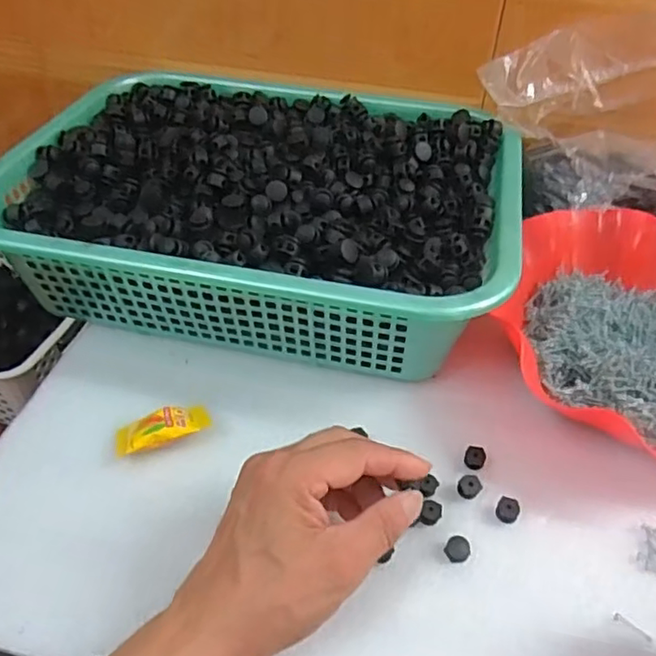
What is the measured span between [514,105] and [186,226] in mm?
292

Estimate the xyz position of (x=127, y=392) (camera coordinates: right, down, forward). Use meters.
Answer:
(-0.141, 0.045, 0.428)

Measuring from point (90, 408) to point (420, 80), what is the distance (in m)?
0.41

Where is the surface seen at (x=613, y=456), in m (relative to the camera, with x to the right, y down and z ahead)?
(0.186, 0.084, 0.397)

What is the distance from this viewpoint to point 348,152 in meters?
0.51

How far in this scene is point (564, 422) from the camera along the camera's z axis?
0.41 m

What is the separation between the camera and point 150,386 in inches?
17.14

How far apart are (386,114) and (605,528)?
38.7 cm

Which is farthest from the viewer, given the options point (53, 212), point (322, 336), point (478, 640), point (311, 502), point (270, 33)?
point (270, 33)

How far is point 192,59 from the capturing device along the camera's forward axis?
60.8 cm

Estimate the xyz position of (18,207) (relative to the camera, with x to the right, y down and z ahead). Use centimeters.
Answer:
(-23.1, -9.0, 45.4)

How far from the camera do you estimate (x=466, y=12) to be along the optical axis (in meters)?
0.52

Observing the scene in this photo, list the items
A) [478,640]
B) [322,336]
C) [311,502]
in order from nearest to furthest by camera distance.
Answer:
[311,502]
[478,640]
[322,336]

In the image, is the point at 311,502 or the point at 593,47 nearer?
the point at 311,502

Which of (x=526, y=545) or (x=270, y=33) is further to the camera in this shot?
(x=270, y=33)

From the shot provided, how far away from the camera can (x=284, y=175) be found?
0.48 metres

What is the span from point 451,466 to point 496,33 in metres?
0.37

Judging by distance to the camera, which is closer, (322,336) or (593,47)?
(322,336)

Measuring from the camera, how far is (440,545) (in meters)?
0.35

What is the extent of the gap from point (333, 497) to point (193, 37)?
47.3 centimetres

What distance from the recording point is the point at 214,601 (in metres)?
0.27

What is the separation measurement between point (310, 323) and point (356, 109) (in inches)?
9.63

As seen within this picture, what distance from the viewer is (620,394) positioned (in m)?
0.41
